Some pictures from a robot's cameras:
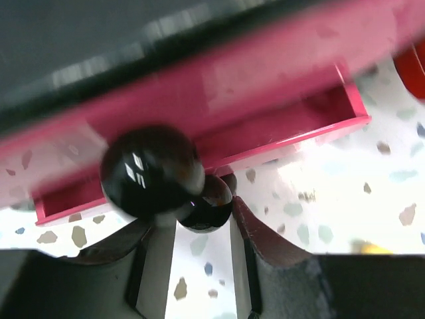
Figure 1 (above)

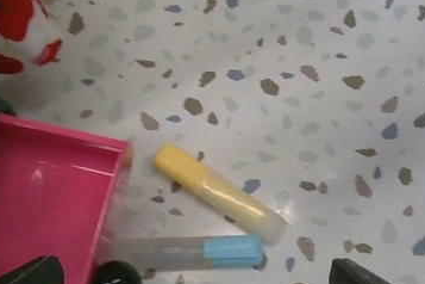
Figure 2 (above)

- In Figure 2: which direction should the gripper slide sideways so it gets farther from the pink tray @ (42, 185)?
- Right
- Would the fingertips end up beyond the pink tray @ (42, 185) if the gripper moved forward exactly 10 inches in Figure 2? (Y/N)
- Y
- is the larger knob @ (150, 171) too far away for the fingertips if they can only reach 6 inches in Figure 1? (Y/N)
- N
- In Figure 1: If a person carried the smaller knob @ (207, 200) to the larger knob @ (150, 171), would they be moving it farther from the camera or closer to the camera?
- Closer
